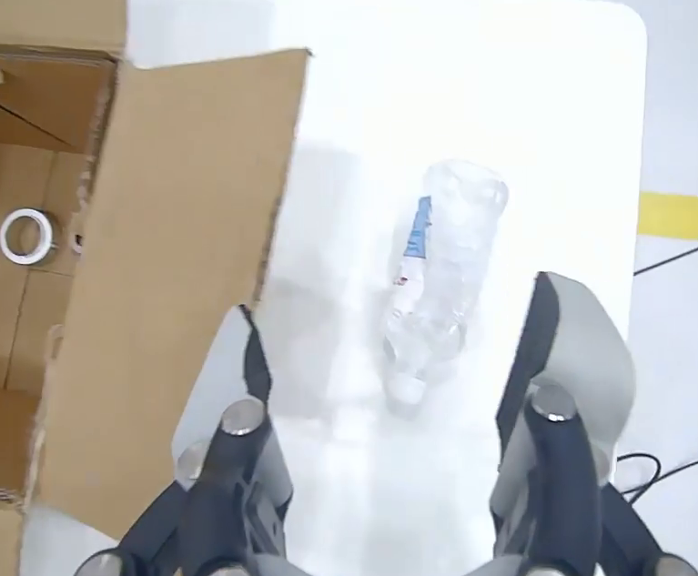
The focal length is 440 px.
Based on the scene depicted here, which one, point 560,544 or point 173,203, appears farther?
point 173,203

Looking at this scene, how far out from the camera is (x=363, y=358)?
1.200 ft

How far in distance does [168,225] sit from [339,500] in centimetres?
25.7

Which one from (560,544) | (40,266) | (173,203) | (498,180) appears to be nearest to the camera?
(560,544)

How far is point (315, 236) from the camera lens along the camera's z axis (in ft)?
1.252

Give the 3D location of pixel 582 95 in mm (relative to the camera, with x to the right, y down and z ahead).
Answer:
(201, -165, 347)

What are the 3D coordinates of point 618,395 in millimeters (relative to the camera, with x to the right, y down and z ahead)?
(52, 21, 78)

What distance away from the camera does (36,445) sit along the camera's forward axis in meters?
0.246

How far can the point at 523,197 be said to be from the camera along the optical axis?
1.146 feet

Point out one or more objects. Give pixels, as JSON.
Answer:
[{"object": "clear bottle", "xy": [441, 255]}]

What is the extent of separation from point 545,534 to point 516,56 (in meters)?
0.399

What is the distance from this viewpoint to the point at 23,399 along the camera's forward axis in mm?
399

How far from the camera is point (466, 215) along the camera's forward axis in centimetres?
30.7

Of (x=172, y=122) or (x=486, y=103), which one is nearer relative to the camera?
(x=172, y=122)

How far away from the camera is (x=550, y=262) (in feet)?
1.116

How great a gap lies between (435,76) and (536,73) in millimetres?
88

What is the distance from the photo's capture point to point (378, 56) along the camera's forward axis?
384 millimetres

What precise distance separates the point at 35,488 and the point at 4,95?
255mm
